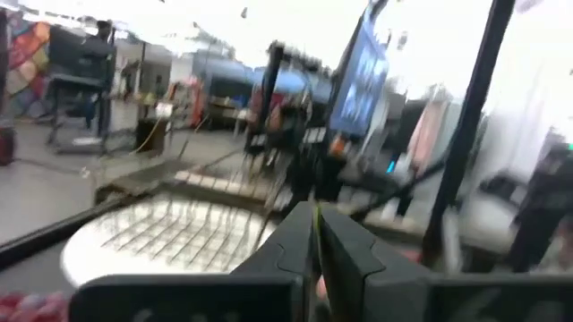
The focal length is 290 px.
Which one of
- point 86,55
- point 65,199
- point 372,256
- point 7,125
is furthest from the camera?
point 86,55

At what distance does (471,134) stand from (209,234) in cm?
61.0

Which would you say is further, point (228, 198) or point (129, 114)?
point (129, 114)

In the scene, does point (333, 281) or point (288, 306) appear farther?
point (333, 281)

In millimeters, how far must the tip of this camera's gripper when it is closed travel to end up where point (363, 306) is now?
52

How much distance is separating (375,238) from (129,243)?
1.441ft

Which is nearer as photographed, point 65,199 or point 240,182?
point 240,182

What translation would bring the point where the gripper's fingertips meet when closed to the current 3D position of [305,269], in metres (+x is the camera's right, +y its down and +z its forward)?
(-0.007, 0.002, -0.051)

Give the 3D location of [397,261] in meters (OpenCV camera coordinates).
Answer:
(0.023, 0.021, 0.063)

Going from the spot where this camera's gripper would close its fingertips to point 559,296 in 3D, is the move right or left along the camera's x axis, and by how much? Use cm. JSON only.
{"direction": "right", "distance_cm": 2.3}

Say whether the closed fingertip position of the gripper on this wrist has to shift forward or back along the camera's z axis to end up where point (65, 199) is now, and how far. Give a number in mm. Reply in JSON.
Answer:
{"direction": "forward", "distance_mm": 2026}

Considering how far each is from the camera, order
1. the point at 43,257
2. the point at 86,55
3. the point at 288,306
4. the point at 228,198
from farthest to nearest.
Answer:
1. the point at 86,55
2. the point at 228,198
3. the point at 43,257
4. the point at 288,306

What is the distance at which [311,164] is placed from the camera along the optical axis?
2.340 feet

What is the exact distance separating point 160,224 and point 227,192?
189mm

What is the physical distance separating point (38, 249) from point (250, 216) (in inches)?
12.42

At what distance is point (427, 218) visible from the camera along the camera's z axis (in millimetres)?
704

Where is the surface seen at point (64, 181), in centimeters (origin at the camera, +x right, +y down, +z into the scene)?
(-191.0, 14.8, 243.3)

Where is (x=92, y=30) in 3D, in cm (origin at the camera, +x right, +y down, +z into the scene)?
(-231.4, -156.6, 337.5)

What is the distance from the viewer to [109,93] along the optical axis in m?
3.59

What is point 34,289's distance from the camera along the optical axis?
1.051ft

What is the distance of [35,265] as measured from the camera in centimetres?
36.0

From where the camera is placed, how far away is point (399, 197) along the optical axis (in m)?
0.77

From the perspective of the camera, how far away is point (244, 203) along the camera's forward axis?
612 mm

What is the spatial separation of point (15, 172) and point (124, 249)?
2.91 meters

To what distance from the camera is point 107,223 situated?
1.508ft

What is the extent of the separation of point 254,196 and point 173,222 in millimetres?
202

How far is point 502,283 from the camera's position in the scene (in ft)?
0.11
